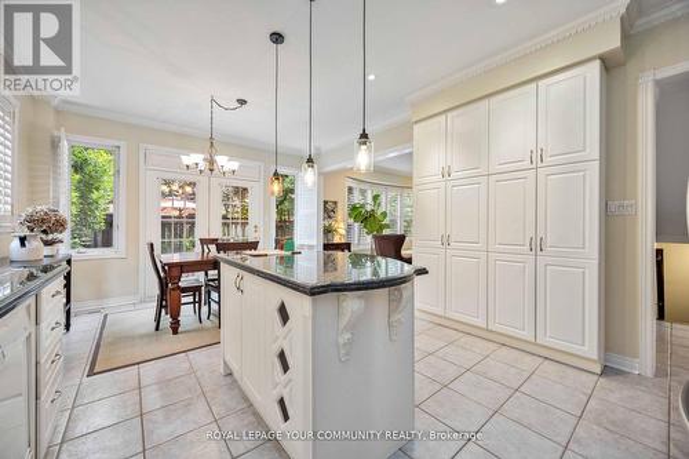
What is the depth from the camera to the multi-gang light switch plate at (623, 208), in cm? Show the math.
Edges: (606, 208), (636, 207)
Actual size across the line of sight ≈ 25.2 cm
Size in pixels = √((636 − 606)² + (208 − 207)²) = 30 px
Focal length ≈ 290 px
Depth = focal length × actual size ÷ size in pixels = 290 × 25.2 ÷ 30 = 243.6 cm
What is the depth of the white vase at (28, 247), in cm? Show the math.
Edges: (9, 247), (44, 247)
Actual size across the line of sight ≈ 26.5 cm
Size in pixels = 44 − 9 = 35 px
Depth = focal length × actual size ÷ size in pixels = 290 × 26.5 ÷ 35 = 219.6 cm
